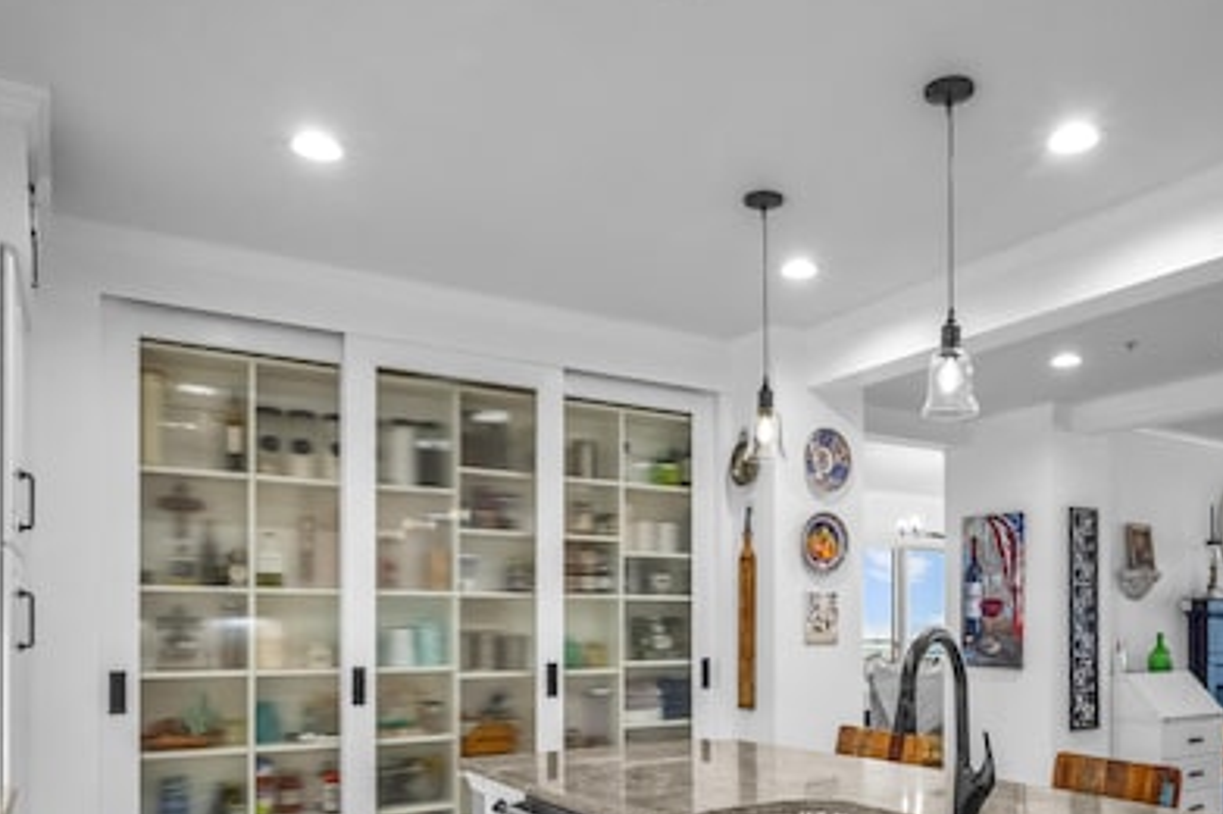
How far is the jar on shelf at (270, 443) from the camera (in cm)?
403.5
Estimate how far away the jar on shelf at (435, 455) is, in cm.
435.2
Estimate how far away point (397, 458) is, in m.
4.277
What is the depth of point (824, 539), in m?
4.955
